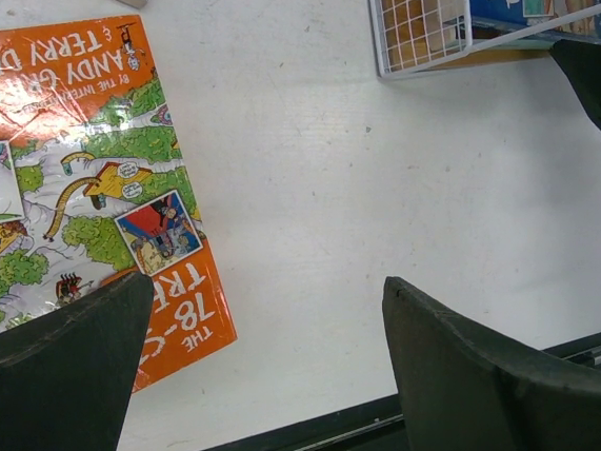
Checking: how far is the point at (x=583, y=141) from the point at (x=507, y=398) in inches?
approx. 21.2 inches
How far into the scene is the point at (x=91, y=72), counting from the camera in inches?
approx. 9.0 inches
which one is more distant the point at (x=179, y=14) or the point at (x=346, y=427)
the point at (x=346, y=427)
